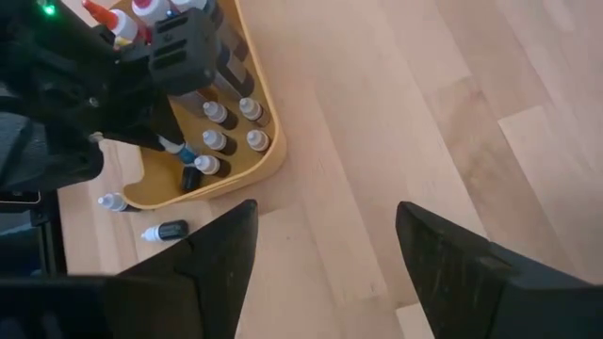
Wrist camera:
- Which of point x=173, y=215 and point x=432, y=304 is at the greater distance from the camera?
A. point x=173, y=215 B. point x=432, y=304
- A
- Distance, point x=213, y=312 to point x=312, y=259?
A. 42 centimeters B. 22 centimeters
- B
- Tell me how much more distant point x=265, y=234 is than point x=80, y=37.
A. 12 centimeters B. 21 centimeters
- A
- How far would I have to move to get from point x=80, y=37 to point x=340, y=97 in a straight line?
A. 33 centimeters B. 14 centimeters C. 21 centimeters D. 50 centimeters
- C
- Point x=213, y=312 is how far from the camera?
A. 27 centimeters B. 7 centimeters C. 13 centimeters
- B
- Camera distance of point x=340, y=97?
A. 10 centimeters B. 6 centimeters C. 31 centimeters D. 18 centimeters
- C
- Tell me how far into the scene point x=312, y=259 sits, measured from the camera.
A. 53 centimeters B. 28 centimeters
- B
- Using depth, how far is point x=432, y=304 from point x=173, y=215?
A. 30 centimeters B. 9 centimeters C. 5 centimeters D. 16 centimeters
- A
